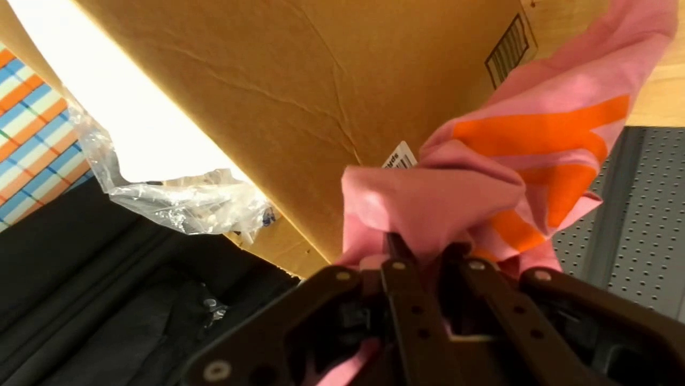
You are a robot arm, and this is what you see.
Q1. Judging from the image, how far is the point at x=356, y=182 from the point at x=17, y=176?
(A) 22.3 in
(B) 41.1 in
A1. (A) 22.3 in

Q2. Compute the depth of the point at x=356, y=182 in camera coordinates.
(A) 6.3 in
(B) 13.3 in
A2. (A) 6.3 in

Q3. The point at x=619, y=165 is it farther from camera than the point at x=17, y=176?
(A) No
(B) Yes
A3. (B) Yes

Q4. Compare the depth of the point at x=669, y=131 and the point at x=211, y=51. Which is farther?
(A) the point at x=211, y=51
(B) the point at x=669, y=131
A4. (B) the point at x=669, y=131

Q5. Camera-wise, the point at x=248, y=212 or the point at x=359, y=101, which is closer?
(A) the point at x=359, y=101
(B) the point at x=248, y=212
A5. (A) the point at x=359, y=101

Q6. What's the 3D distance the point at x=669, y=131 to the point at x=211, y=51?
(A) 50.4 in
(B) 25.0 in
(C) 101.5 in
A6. (A) 50.4 in

